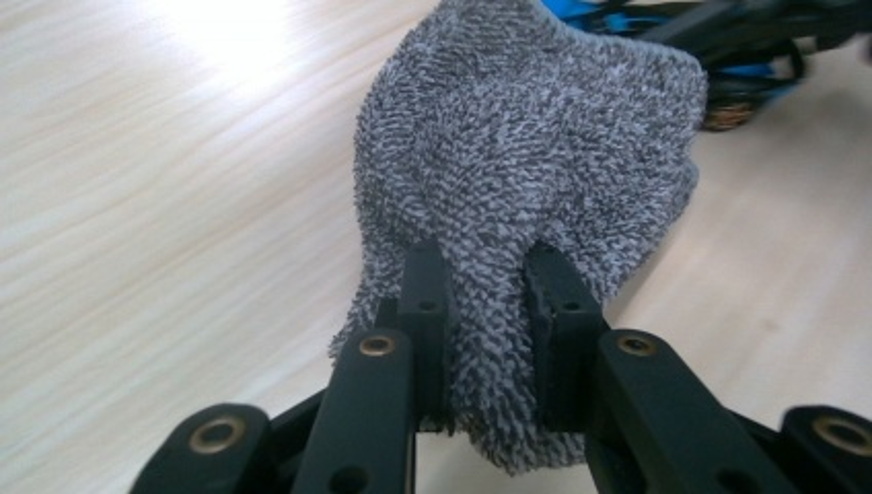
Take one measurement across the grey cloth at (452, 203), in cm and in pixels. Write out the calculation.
Actual size ≈ 7.1 cm
Edge pixels: (357, 165), (627, 275)
Size in the image = √((627 - 357)² + (275 - 165)²) = 292 px
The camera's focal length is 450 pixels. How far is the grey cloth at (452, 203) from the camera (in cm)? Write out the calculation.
Distance = focal length × actual size / size in the image = 450 × 7.1 / 292 = 10.9 cm
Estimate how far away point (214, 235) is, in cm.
17.1
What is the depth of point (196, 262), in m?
0.165
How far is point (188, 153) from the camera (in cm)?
18.7
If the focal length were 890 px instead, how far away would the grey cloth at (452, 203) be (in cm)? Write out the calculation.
Distance = focal length × actual size / size in the image = 890 × 7.1 / 292 = 21.6 cm
